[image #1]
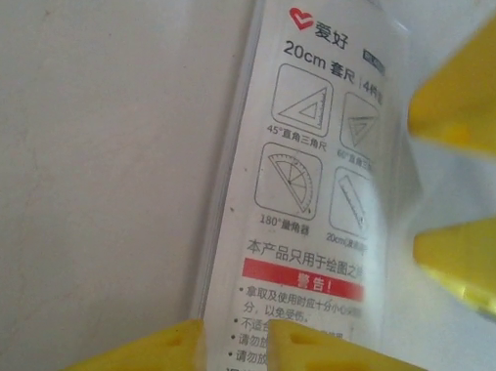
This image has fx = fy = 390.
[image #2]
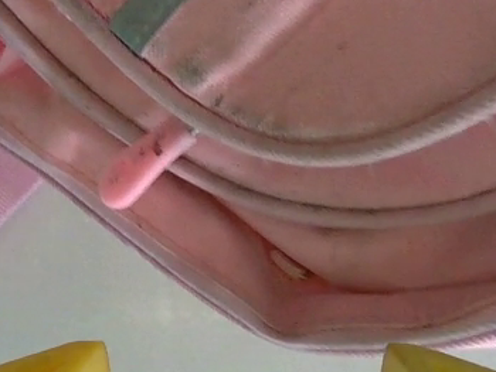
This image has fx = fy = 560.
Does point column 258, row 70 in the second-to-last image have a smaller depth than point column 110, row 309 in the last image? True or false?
True
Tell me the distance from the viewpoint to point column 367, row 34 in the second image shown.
~10.5 centimeters
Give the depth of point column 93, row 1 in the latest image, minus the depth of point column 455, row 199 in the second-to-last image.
-8.2 centimeters
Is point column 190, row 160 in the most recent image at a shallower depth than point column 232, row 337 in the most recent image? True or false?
True
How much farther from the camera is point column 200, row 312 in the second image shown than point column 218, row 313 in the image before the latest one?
8.2 centimeters
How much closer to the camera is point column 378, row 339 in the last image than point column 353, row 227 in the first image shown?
3.7 centimeters
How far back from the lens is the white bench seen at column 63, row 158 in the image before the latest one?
~10.8 centimeters
